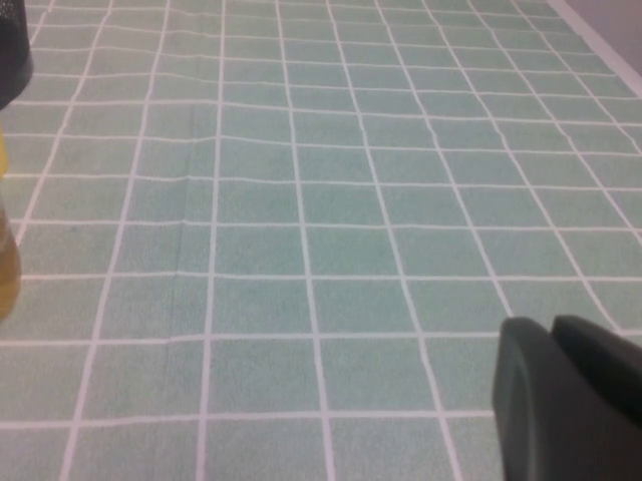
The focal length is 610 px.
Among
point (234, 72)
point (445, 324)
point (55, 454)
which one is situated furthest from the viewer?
point (234, 72)

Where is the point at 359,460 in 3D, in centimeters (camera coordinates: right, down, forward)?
(1.6, 8.1, 23.8)

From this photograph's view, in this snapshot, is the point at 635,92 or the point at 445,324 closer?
the point at 445,324

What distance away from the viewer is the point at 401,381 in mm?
267

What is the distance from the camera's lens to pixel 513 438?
109 mm

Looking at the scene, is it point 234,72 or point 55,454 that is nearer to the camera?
point 55,454

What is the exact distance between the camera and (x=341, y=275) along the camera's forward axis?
0.311 metres

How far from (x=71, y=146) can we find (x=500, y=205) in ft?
0.848

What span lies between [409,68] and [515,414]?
1.404 ft

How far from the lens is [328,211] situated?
13.65 inches

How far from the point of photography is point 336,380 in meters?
0.263

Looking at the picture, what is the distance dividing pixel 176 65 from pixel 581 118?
308mm

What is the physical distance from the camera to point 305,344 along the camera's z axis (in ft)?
0.904

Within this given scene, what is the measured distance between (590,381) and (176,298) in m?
0.222

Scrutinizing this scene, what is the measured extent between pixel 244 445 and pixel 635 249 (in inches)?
10.20

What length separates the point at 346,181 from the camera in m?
0.371

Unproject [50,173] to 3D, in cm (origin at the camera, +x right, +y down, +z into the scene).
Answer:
(-14.9, -4.4, 34.0)

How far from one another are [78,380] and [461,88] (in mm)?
363

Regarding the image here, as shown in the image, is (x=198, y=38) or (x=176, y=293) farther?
(x=198, y=38)

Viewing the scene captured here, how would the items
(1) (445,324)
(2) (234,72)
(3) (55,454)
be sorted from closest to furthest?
(3) (55,454) < (1) (445,324) < (2) (234,72)

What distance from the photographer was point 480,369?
27.8cm

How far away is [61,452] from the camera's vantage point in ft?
0.735

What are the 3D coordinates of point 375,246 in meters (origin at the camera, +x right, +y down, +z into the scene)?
(0.031, -0.004, 0.331)
